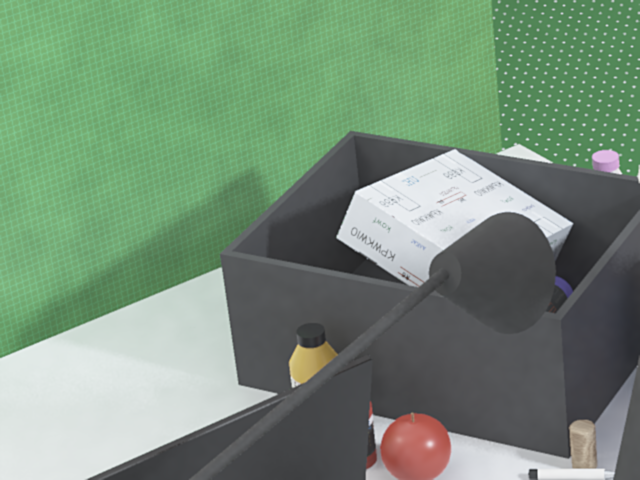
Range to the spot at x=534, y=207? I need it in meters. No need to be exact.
About 2.6 metres.
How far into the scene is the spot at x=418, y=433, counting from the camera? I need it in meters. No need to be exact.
That's 2.4 metres.
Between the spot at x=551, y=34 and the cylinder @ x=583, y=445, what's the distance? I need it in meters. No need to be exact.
About 2.8 metres, straight-line.
